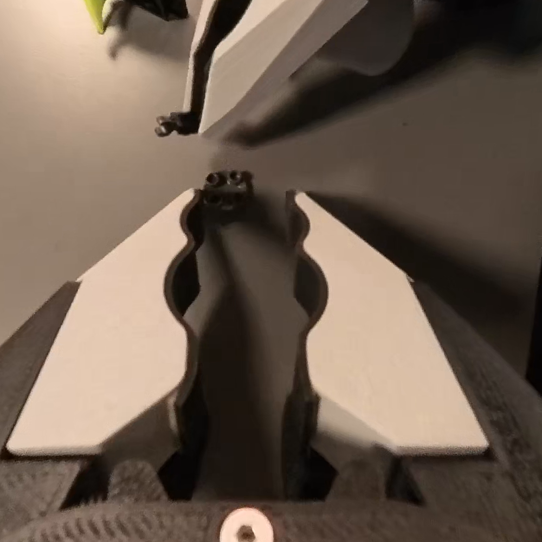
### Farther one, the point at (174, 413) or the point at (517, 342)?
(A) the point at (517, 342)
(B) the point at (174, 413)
(A)

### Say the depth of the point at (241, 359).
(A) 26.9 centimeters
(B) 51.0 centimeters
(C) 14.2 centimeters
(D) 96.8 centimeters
(C)

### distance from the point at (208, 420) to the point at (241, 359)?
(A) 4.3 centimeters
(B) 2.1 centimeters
(B)

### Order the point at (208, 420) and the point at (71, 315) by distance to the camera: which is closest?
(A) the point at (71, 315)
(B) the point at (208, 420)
(A)

